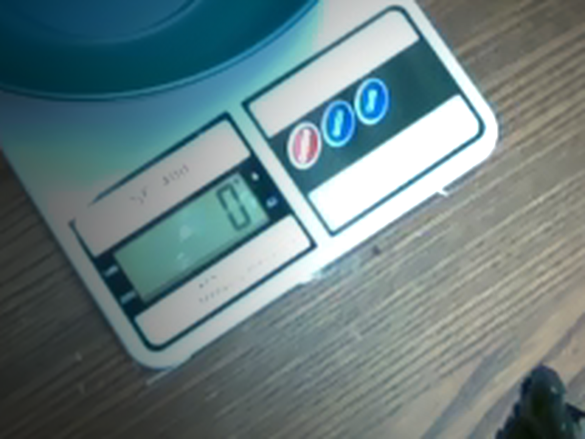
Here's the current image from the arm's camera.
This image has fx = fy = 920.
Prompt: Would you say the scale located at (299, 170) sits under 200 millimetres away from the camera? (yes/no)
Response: no

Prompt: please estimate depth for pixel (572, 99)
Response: 364 millimetres

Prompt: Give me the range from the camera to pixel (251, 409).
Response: 331 millimetres

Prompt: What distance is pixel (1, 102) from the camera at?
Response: 310 millimetres

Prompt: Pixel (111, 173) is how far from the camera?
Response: 314 millimetres

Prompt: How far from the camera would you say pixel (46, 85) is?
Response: 261 millimetres

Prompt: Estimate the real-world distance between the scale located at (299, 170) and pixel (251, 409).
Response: 84 millimetres

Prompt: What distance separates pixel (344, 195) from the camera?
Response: 331 millimetres

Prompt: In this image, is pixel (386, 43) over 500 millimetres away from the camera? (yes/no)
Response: no

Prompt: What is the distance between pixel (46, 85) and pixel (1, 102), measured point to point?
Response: 57 millimetres

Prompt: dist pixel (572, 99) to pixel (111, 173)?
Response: 172 millimetres

